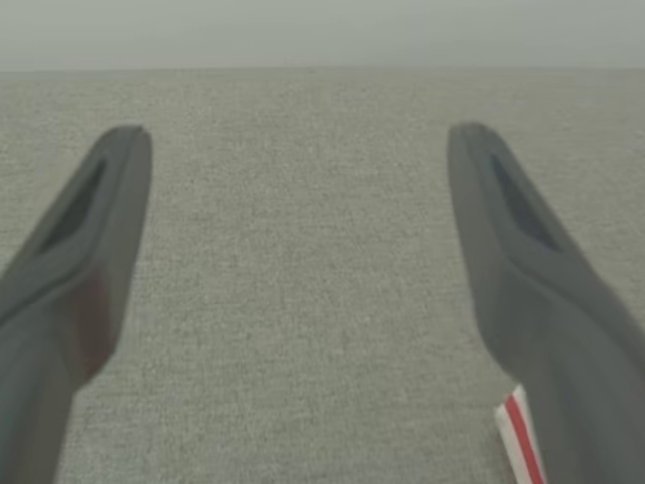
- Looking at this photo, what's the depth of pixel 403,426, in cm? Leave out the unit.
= 26.7
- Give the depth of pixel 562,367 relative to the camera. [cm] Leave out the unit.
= 7.3
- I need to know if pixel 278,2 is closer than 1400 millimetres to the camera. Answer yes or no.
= Yes.
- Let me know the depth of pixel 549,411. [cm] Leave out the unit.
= 7.5
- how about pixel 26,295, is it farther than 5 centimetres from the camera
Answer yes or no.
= Yes.
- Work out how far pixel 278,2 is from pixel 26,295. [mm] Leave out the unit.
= 619
